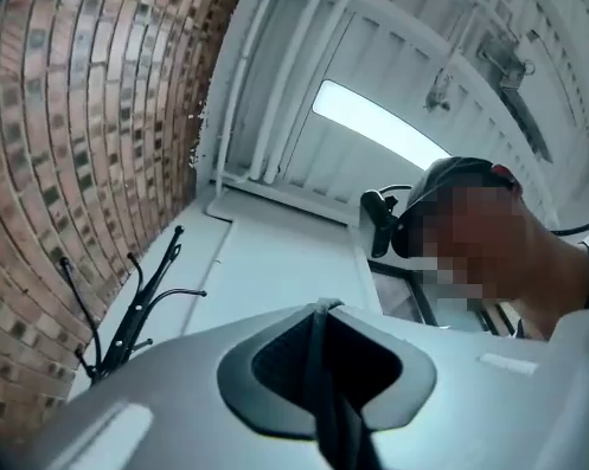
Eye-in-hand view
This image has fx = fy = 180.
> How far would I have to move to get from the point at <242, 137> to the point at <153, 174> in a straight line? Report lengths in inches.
35.6 in.
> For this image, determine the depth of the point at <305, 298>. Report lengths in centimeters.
97.6 cm.
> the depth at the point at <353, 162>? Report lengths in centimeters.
144.8 cm.
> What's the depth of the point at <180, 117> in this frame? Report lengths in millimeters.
695 mm.
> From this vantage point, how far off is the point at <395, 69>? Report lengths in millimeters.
897 mm.
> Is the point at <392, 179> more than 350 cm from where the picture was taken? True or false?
False.
